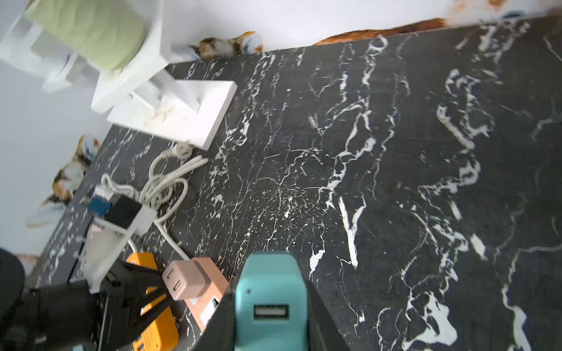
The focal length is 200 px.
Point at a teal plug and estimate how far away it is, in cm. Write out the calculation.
Pixel: (272, 296)
Endpoints: (235, 301), (307, 301)
Span in pixels = 307 − 235 = 72 px
Physical span ≈ 2.7 cm
Depth = focal length × physical span / span in pixels = 200 × 2.7 / 72 = 7.5 cm
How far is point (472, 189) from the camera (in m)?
0.21
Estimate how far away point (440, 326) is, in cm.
19.0
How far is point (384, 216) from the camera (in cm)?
23.9
